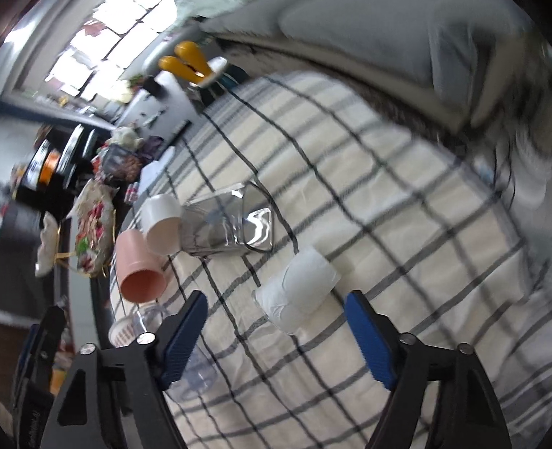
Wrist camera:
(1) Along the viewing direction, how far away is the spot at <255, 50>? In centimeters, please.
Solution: 134.6 cm.
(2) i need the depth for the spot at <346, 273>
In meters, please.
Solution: 0.190 m.
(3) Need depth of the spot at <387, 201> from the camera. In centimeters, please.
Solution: 18.6 cm.
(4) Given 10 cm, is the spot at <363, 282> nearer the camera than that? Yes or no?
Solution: No.
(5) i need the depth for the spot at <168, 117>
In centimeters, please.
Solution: 68.3 cm.
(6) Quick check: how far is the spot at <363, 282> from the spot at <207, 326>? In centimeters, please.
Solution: 18.9 cm.
